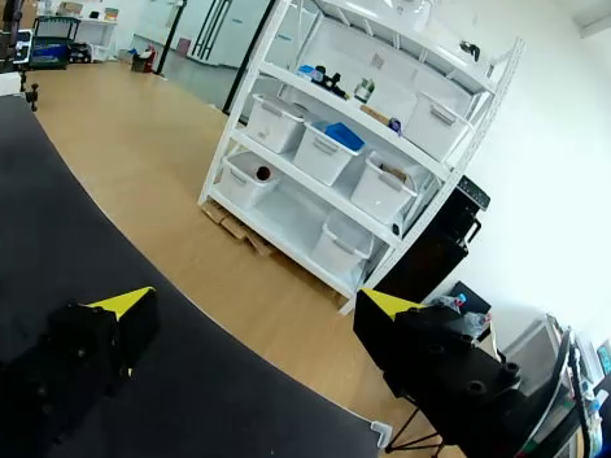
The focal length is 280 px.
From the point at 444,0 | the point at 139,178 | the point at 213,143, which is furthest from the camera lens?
the point at 213,143

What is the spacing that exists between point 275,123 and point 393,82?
31.22 inches

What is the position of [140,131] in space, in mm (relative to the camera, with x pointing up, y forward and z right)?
(825, 1957, -1417)

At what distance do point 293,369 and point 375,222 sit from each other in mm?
796

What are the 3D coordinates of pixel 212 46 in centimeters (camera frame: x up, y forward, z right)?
(244.3, 291.8, -119.0)

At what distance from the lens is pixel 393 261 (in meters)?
1.356

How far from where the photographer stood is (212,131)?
262.4cm

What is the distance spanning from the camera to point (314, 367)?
120.6cm

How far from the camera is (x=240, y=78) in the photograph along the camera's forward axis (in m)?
3.028

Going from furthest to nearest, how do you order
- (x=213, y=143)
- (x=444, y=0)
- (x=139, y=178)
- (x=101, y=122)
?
1. (x=213, y=143)
2. (x=101, y=122)
3. (x=139, y=178)
4. (x=444, y=0)

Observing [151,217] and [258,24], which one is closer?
[151,217]

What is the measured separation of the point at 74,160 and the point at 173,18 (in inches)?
120.02

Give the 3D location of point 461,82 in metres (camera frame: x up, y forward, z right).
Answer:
(0.771, 1.201, 0.916)

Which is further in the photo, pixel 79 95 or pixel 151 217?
pixel 79 95

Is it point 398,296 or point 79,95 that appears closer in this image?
point 398,296

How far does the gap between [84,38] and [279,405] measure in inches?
184.87

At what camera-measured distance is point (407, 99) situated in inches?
56.65

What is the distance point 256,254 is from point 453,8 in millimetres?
1912

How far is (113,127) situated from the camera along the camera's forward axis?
1.780 meters

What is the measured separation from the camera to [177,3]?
2631mm

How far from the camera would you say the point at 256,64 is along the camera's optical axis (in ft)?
3.945

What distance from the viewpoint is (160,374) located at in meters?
0.248

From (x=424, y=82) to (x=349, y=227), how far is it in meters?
0.992
